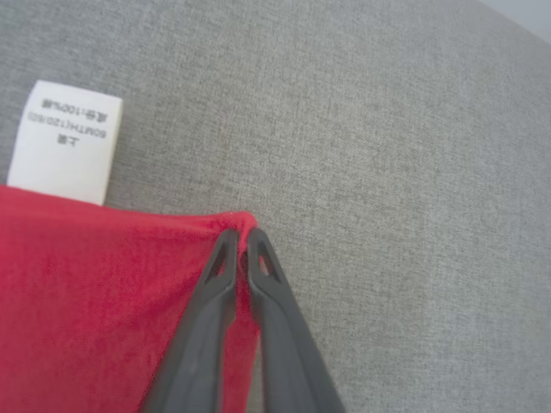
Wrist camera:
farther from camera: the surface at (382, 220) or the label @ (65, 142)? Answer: the surface at (382, 220)
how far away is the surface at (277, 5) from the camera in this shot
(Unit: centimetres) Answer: 13.5 cm
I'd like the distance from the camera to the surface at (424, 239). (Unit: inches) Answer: 5.3 in
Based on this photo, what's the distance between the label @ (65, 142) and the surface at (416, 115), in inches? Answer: 5.9 in
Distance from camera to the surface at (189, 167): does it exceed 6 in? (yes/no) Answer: no
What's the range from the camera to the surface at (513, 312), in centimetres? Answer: 14.9 cm
